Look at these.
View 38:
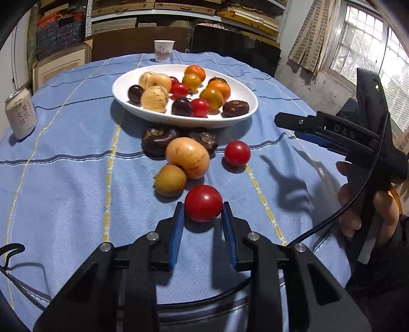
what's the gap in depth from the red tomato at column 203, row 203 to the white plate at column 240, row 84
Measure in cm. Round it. 18
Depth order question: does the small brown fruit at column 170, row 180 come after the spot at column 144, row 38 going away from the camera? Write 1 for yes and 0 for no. 0
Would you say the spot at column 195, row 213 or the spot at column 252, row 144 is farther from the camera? spot at column 252, row 144
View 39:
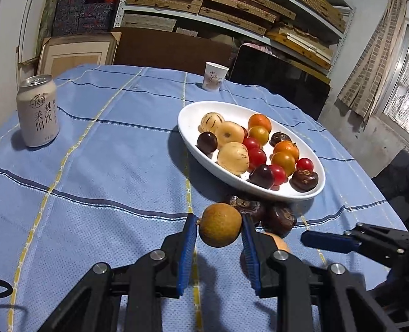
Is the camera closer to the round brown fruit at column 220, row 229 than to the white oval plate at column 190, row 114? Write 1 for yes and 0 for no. 1
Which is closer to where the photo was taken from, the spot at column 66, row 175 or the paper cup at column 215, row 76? spot at column 66, row 175
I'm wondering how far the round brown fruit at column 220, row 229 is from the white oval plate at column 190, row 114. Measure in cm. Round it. 24
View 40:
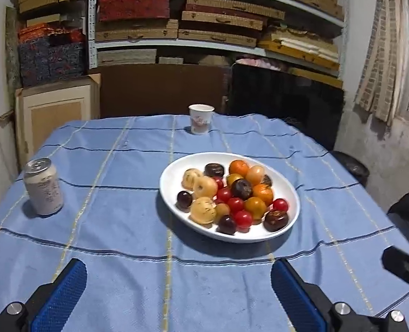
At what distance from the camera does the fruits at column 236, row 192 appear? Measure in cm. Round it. 39
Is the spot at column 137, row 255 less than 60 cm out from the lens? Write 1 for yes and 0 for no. 1
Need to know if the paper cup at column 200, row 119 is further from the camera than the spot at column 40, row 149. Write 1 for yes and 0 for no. 1
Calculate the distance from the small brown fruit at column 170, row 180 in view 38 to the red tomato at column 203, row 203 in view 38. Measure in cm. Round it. 3
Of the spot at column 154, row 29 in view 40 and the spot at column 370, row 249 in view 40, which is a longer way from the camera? spot at column 154, row 29 in view 40
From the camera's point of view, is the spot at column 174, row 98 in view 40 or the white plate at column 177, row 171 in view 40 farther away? spot at column 174, row 98 in view 40
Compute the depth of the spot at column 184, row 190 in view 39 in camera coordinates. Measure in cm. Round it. 21
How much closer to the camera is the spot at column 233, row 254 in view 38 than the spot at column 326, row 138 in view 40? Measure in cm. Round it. 168
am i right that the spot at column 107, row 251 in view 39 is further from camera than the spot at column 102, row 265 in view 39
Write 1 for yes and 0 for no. 1
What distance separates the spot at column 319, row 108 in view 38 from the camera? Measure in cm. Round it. 112
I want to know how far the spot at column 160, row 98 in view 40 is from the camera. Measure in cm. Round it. 145
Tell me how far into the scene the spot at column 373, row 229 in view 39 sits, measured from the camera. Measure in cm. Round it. 13
